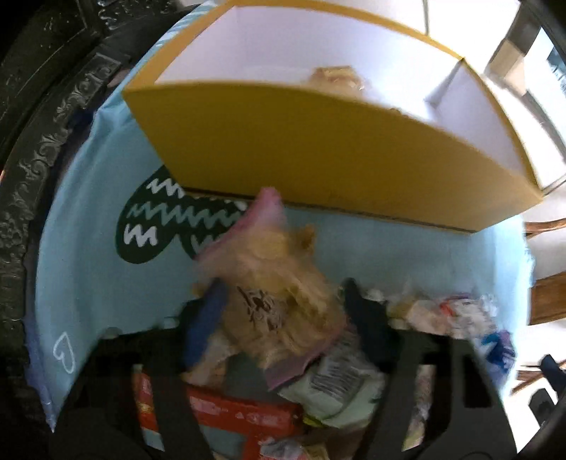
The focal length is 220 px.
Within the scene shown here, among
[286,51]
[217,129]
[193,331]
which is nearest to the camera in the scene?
[193,331]

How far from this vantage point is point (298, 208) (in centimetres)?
18.6

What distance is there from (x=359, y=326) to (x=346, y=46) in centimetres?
31.1

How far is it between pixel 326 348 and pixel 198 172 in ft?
0.474

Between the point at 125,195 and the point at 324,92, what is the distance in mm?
216

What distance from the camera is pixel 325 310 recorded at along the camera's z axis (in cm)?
10.5

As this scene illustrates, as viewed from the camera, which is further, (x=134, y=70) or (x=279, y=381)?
(x=134, y=70)

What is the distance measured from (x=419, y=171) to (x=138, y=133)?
291mm

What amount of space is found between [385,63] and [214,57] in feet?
0.743

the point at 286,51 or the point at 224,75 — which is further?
the point at 286,51

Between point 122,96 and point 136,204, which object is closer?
point 122,96

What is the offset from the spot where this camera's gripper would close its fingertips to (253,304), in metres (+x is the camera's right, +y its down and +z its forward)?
(-0.015, 0.007, -0.021)

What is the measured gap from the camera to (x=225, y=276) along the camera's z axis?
0.384ft

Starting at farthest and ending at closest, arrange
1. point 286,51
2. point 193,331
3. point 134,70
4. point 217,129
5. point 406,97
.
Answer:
point 406,97, point 286,51, point 134,70, point 217,129, point 193,331

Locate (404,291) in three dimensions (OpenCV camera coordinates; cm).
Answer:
(11.1, 5.9, 16.9)

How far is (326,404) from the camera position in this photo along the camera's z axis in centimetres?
10.1

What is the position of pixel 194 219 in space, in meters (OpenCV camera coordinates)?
(-0.077, -0.006, 0.181)

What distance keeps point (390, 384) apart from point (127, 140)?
31.8 cm

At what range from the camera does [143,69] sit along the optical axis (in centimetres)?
8.0

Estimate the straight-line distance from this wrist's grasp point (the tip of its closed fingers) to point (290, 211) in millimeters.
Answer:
74

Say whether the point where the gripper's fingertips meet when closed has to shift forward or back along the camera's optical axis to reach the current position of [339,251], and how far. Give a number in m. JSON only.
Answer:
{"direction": "forward", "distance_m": 0.048}

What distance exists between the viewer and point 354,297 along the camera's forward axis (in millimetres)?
93

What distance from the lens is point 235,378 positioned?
139 mm

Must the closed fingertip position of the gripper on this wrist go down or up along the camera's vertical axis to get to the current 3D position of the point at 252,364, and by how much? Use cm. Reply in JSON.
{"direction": "down", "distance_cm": 7.3}

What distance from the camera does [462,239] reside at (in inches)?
7.45

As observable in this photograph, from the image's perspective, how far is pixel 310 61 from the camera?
0.794 ft

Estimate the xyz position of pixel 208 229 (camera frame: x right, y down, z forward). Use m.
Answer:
(-0.063, 0.003, 0.179)
